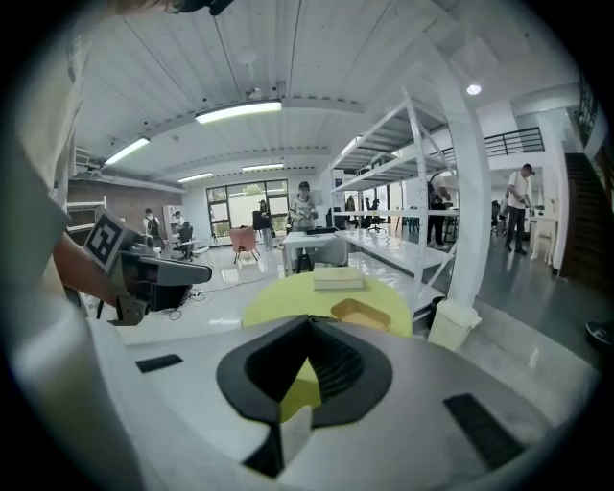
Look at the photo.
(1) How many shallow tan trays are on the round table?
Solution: Just one
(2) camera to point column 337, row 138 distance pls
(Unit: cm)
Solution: About 307 cm from the camera.
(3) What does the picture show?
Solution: A wide fisheye view from a gripper in a bright white workshop, with a round yellow-green table in front, metal shelving on the right and several people in the background.
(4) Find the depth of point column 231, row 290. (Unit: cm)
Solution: Its depth is about 207 cm.
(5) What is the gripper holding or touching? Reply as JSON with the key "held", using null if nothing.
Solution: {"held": null}
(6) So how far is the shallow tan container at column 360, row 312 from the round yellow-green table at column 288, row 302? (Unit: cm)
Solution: 27 cm or so.
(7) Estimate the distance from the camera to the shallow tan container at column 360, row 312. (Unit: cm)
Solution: 44 cm.
